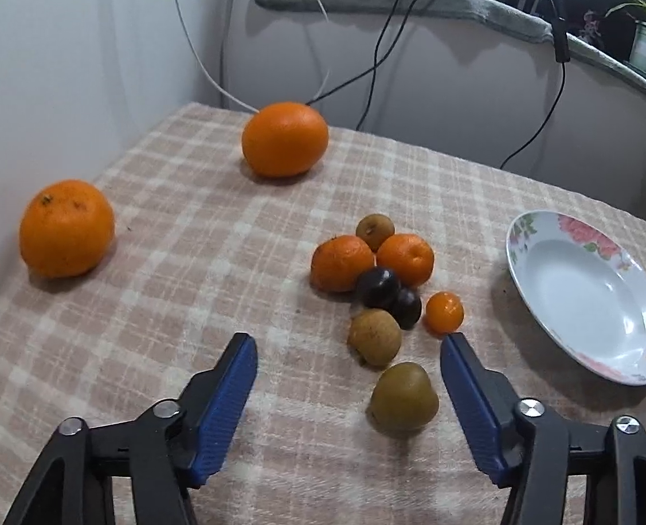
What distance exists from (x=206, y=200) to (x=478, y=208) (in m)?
0.245

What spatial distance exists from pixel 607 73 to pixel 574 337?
1.520ft

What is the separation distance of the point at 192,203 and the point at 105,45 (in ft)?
0.580

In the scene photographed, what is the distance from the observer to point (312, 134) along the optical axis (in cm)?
28.0

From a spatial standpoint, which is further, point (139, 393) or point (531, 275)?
point (531, 275)

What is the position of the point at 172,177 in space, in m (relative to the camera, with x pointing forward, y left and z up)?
(0.288, 0.134, 0.074)

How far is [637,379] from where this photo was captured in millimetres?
149

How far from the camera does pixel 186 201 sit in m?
0.267

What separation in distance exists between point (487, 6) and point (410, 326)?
1.448 feet

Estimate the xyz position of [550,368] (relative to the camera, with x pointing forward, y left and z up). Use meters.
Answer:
(0.192, -0.149, -0.073)

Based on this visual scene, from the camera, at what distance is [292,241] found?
0.250m

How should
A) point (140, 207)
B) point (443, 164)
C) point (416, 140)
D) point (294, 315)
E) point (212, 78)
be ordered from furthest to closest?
point (416, 140)
point (212, 78)
point (443, 164)
point (140, 207)
point (294, 315)

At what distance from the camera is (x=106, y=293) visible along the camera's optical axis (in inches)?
7.72

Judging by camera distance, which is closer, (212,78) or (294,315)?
(294,315)

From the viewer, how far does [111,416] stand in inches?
5.69

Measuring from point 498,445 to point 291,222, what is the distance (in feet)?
0.723

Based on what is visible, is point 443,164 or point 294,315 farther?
point 443,164

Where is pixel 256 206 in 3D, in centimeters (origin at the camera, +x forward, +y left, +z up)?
(27.1, 5.2, 4.4)

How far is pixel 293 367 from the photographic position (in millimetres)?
183

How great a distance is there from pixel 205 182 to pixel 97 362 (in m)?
0.178

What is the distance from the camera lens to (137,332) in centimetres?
18.1

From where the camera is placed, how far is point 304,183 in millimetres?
302

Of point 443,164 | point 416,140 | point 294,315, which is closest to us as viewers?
point 294,315
